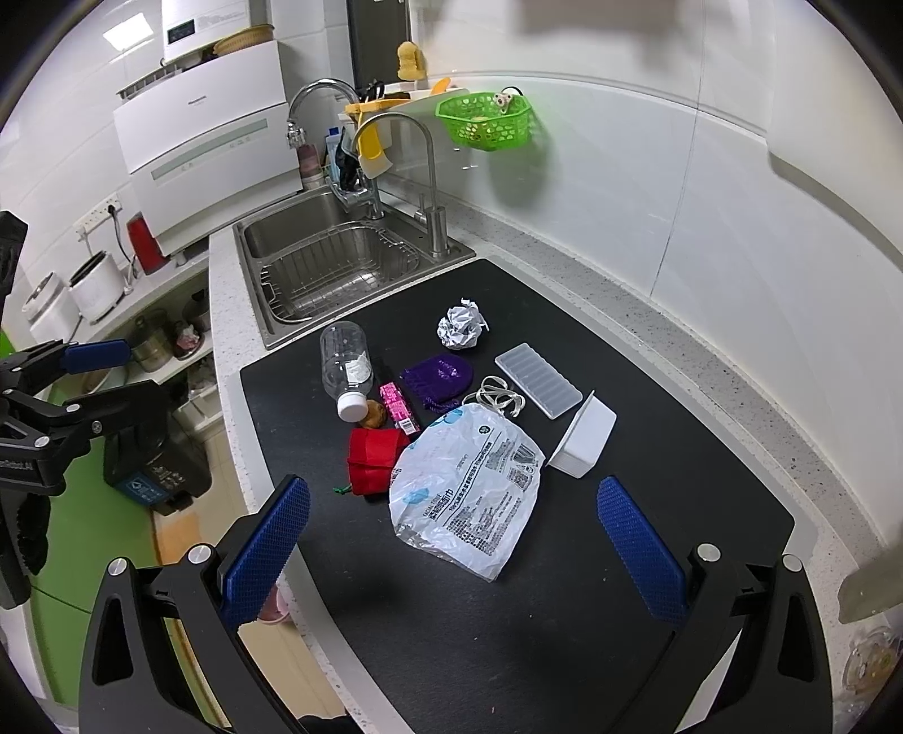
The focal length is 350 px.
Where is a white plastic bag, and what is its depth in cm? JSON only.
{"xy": [462, 490], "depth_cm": 26.1}
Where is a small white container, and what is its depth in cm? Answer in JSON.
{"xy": [584, 439], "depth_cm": 30.5}
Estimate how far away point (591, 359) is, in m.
0.429
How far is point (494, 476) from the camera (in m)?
0.274
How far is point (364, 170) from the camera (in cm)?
51.0
